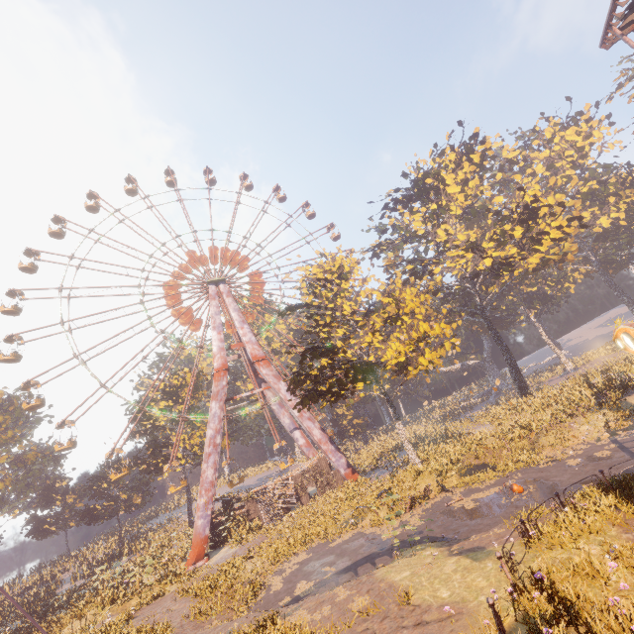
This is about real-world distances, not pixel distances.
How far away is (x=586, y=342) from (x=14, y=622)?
10265 cm

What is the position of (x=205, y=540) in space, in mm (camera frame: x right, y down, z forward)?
(-9146, 18333, 26016)

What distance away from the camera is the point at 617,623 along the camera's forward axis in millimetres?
6395

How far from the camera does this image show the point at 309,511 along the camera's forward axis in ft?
90.1

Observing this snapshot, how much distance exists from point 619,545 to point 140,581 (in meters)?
28.4

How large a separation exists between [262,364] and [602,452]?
27.9 m

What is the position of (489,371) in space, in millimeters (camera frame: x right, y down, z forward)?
(35957, 11436, 65938)

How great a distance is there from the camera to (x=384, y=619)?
9258 millimetres

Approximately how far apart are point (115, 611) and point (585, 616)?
26.2 m

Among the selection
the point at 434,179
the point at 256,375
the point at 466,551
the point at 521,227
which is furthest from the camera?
the point at 256,375

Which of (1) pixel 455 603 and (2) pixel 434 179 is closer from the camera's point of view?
(1) pixel 455 603

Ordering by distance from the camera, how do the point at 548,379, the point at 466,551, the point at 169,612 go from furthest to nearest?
the point at 548,379 > the point at 169,612 > the point at 466,551

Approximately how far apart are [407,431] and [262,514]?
3815cm

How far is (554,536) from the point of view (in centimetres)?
925

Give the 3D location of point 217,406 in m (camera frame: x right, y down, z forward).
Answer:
(-9.88, 8.90, 31.47)

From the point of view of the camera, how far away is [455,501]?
18.0 metres

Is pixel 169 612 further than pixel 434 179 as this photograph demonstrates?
No

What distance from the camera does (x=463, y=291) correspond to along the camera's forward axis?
1703 inches

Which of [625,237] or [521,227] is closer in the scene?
[521,227]

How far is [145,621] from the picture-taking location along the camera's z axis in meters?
16.8

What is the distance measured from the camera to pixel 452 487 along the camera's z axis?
21.0 m

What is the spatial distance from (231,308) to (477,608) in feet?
112

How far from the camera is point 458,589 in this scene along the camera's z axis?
365 inches
